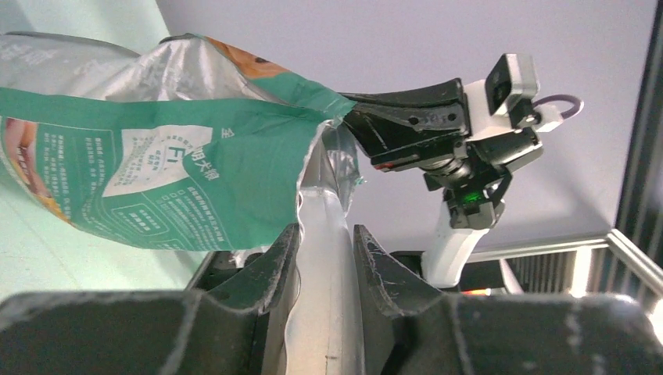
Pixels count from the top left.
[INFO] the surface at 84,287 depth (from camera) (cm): 40.0
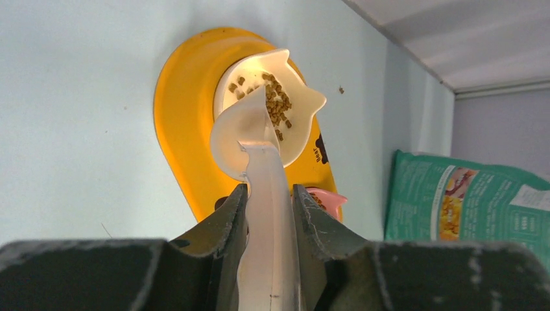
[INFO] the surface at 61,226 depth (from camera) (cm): 23.4
